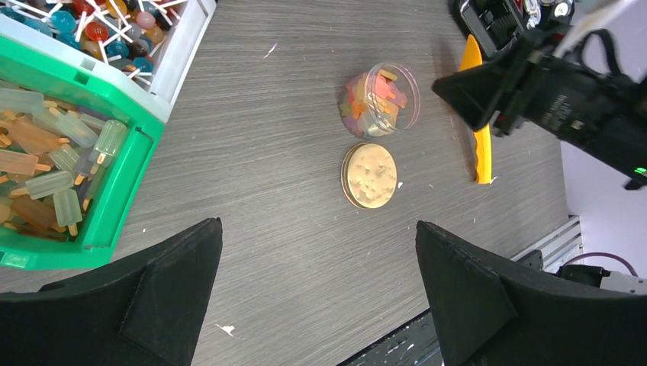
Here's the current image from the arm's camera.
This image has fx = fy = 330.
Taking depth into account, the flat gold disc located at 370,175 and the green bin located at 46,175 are 31 centimeters apart.
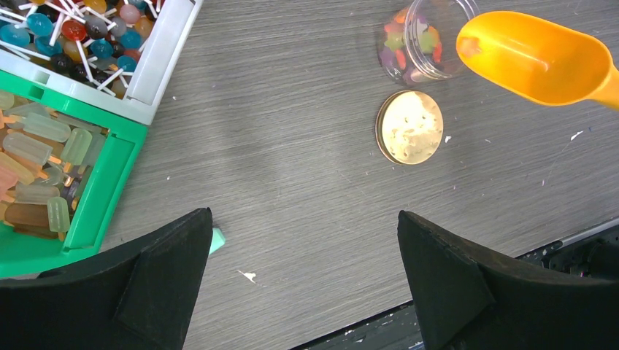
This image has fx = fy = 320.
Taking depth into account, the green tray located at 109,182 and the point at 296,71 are 19 centimeters apart.
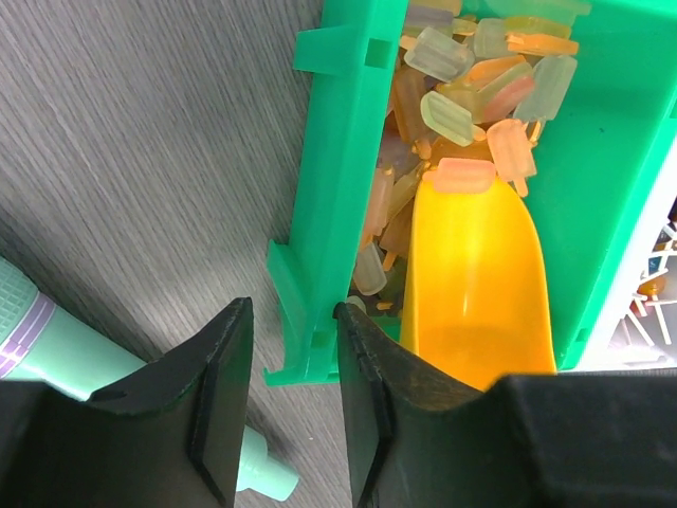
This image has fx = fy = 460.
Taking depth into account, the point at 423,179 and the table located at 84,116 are 14 centimeters apart.
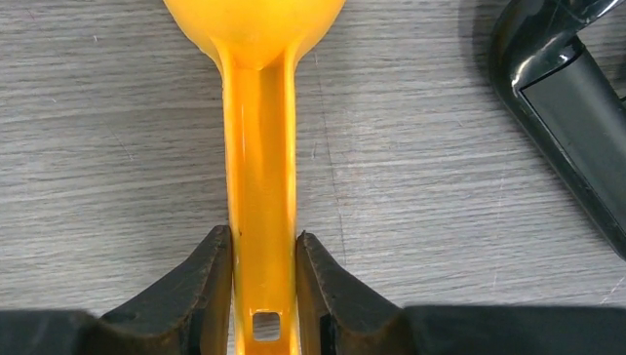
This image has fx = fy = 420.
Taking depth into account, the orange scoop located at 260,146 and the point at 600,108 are 11 centimeters apart.
